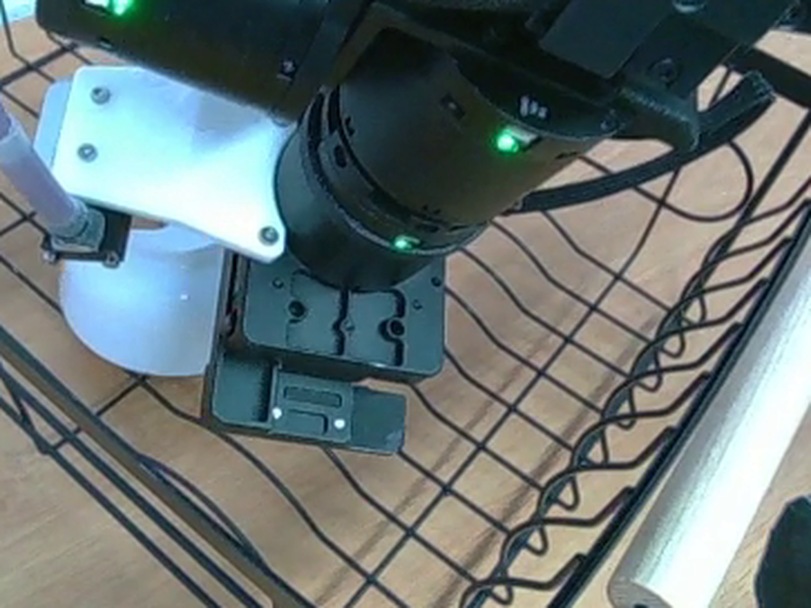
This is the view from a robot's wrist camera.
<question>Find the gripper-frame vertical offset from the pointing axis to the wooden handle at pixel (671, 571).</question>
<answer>6.9 cm down.</answer>
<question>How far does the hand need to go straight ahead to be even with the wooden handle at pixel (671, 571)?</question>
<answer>Around 6.0 cm.</answer>
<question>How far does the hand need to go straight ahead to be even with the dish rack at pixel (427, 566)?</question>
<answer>Around 19.7 cm.</answer>
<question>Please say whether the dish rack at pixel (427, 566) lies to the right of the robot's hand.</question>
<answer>Yep.</answer>
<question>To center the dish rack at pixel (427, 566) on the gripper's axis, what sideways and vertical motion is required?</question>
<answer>3.1 cm right; 21.5 cm down.</answer>
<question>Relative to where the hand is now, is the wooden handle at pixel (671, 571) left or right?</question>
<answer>Right.</answer>
